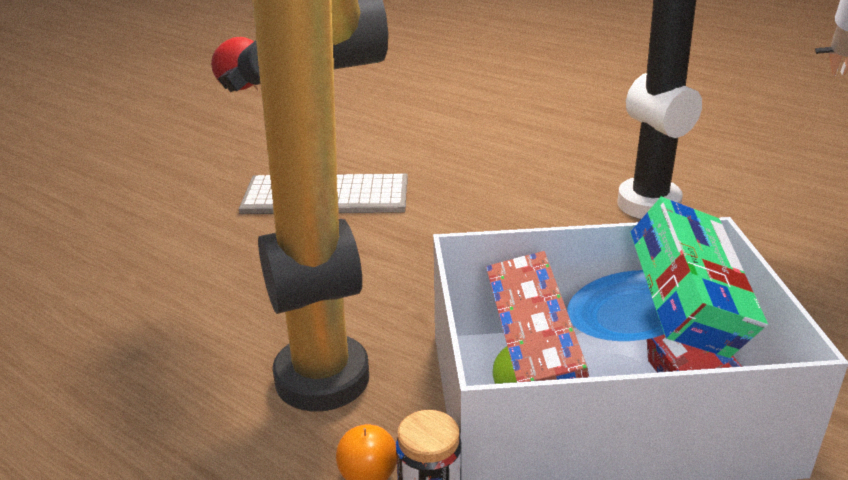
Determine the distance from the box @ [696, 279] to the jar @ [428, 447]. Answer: 34.5 centimeters
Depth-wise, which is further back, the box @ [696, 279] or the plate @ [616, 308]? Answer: the plate
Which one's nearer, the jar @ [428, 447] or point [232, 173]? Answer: the jar @ [428, 447]
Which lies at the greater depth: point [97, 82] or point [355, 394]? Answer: point [97, 82]
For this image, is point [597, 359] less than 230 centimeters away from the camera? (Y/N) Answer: Y
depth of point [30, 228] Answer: 142.2 centimeters
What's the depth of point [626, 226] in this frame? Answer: 106.2 centimeters
